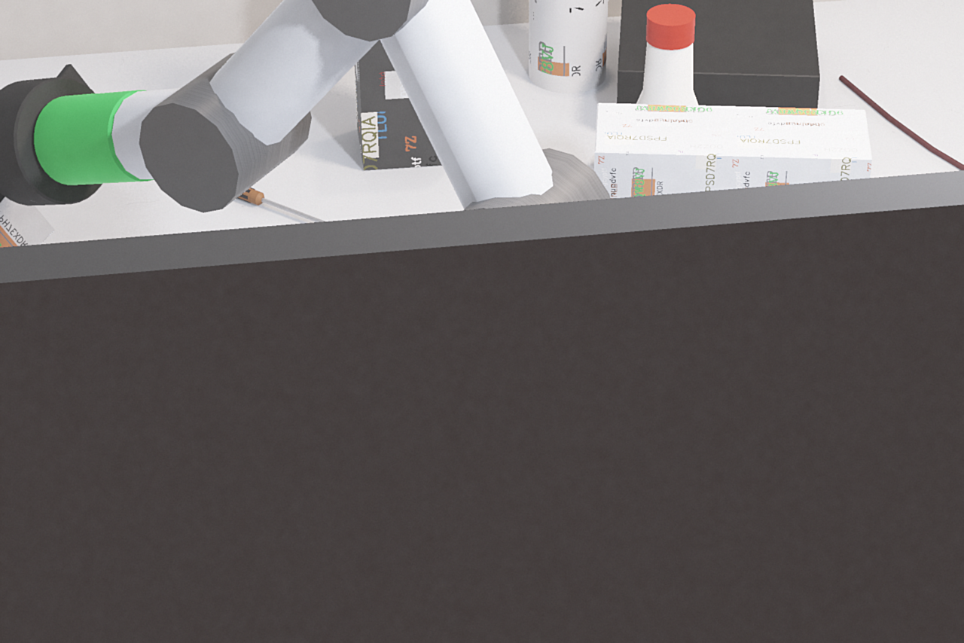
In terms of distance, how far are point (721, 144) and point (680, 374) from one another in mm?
630

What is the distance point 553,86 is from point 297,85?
1.934 ft

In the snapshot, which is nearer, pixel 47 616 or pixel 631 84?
pixel 47 616

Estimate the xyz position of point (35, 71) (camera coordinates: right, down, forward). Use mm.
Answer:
(-363, -203, 1908)

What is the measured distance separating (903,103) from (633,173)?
1.834 ft

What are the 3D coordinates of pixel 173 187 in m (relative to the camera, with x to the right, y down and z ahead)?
(-0.178, -0.077, 1.356)

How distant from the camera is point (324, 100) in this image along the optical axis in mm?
1864

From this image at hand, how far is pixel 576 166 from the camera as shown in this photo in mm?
1321

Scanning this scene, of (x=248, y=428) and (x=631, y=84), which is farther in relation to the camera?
(x=631, y=84)

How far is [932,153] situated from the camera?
1.785 m

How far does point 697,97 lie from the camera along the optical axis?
178.1cm

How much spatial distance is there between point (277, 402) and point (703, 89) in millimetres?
1095

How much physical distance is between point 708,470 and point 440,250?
0.127 meters

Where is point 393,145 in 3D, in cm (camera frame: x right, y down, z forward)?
(-6.6, -13.2, 176.1)

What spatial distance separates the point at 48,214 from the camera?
5.649 ft

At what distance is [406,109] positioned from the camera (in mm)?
1746

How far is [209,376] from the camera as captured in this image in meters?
0.716

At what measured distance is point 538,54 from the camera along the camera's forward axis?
1.864 m

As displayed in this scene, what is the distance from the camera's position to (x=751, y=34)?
5.977 feet

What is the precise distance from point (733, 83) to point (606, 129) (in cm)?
42.4

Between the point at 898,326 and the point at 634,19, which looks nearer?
the point at 898,326
